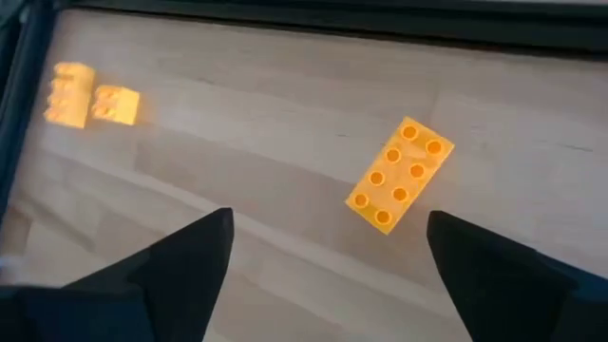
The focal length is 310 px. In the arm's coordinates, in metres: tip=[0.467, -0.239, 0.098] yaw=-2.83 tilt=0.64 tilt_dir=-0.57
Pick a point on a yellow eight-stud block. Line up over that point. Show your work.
Yellow eight-stud block: pixel (401, 175)
Spot straight below the gripper: (377, 217)
Offset right in the image ≈ 0.014 m
Offset up in the image ≈ 0.024 m
Image right, in the arm's axes = (cos(yaw), sin(yaw)) = (cos(-2.83), sin(-2.83)) = (-0.952, -0.307)
Image up, in the arm's axes = (-sin(yaw), cos(yaw)) = (0.307, -0.952)
Move = offset right · image right + offset up · image up = 0.014 · (-0.952, -0.307) + 0.024 · (0.307, -0.952) = (-0.006, -0.027) m
Target = tip + move = (0.467, -0.239) + (-0.006, -0.027) = (0.461, -0.266) m
Distance to move = √((-0.006)² + (-0.027)²) = 0.028 m
Lined up before the move (within 0.02 m)? 0.028 ≥ 0.02, so no
